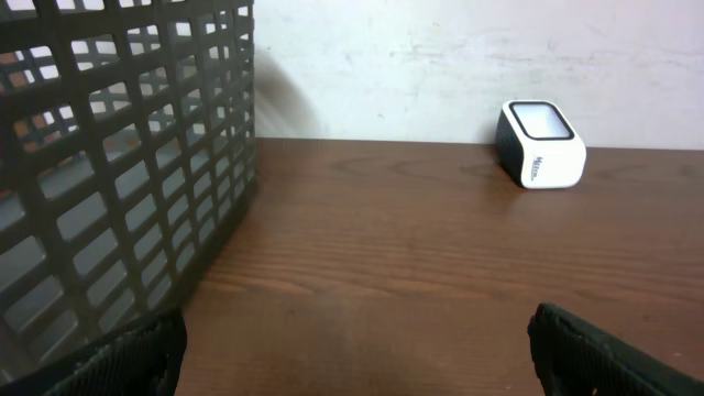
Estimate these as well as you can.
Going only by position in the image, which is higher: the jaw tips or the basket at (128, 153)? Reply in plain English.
The basket at (128, 153) is higher in the image.
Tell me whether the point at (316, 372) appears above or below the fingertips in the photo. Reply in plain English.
In the photo, the point at (316, 372) is below the fingertips.
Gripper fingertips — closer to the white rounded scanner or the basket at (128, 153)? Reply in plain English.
Pretty sure it's the basket.
